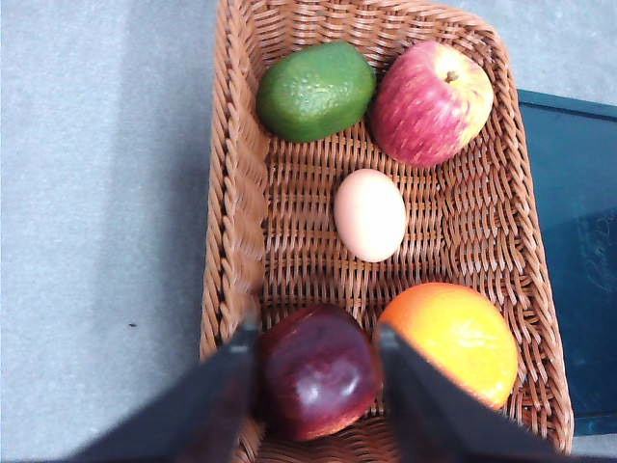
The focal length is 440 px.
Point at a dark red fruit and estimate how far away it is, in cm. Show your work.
Pixel: (318, 370)
Endpoints: (307, 306), (327, 435)
Apparent size = √((327 - 307)² + (435 - 306)²) = 131 px
Physical size ≈ 6.1 cm
Depth = focal length × physical size / apparent size = 440 × 6.1 / 131 = 20.5 cm
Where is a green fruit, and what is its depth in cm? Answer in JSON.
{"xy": [315, 89], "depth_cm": 25.3}
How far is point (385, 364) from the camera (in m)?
0.11
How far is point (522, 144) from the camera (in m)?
0.28
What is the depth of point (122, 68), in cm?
29.3
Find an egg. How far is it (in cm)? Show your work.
Pixel: (371, 215)
Endpoints: (361, 169), (379, 261)
Apparent size = √((379 - 361)² + (261 - 169)²) = 94 px
Physical size ≈ 5.9 cm
Depth = focal length × physical size / apparent size = 440 × 5.9 / 94 = 27.6 cm
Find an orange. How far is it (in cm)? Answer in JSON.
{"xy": [450, 340], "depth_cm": 22.5}
